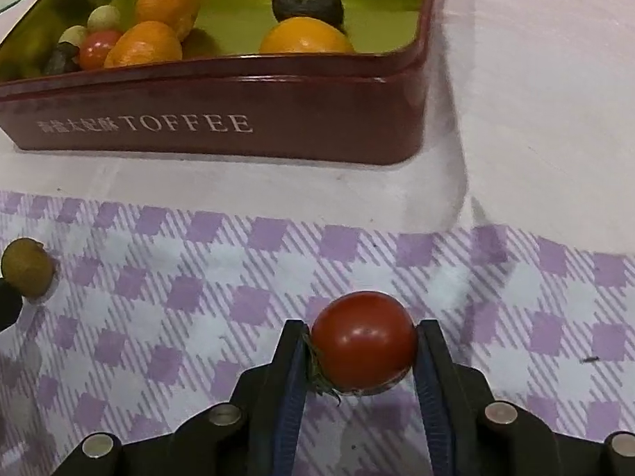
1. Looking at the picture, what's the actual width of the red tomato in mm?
29 mm
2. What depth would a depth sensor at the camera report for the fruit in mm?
133 mm
